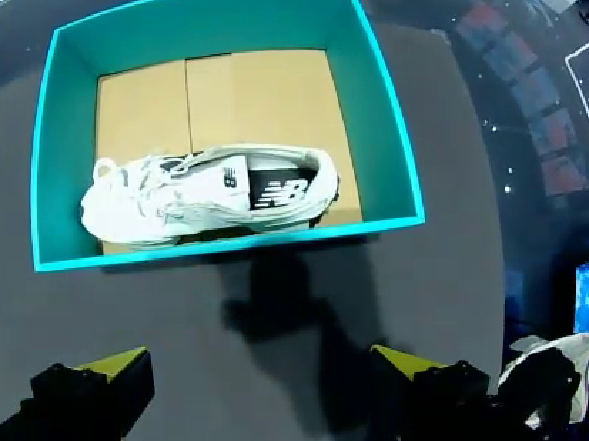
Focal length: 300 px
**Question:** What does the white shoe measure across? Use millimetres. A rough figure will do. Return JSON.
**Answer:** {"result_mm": 77}

